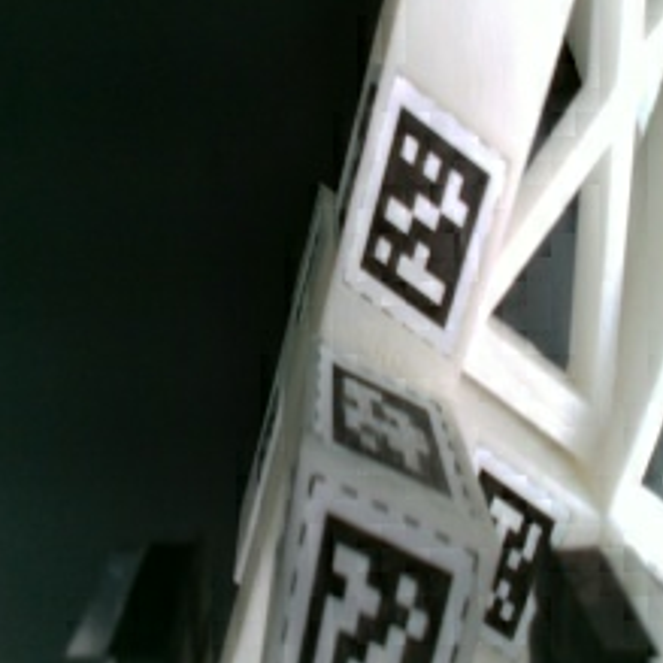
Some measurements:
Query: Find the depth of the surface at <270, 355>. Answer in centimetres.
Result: Approximately 20.5 cm.
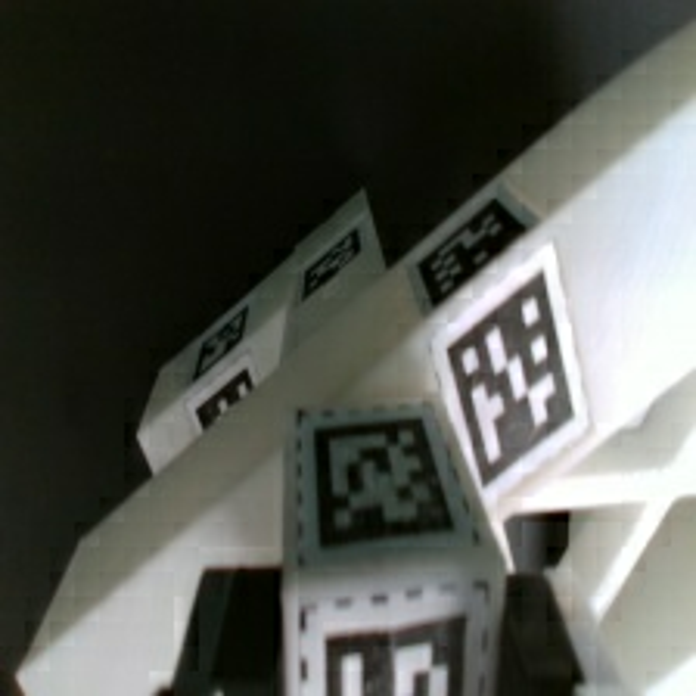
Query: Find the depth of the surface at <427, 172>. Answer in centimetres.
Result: Approximately 18.8 cm.
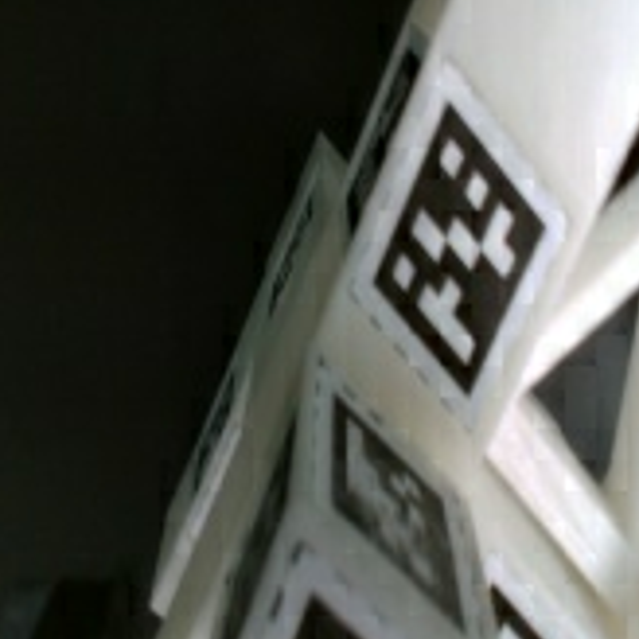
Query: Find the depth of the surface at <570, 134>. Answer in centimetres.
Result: Approximately 9.3 cm.
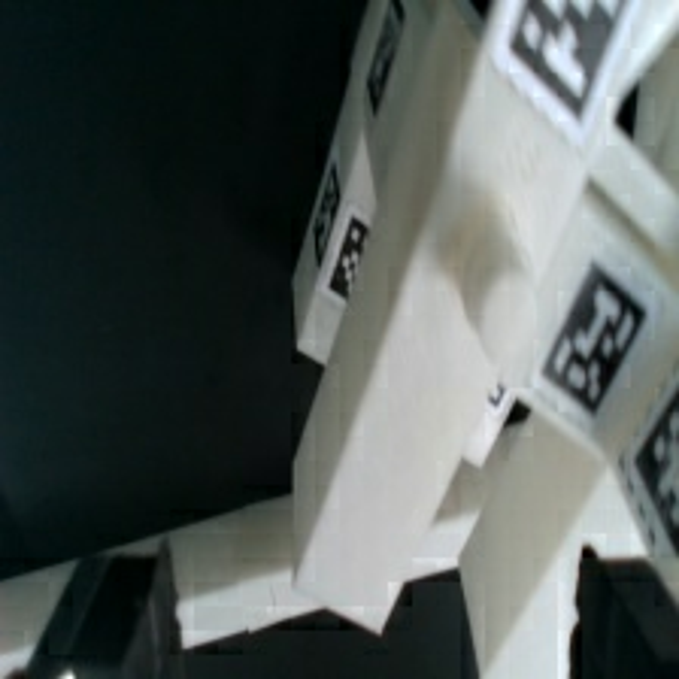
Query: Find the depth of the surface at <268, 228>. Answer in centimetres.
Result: Approximately 21.3 cm.
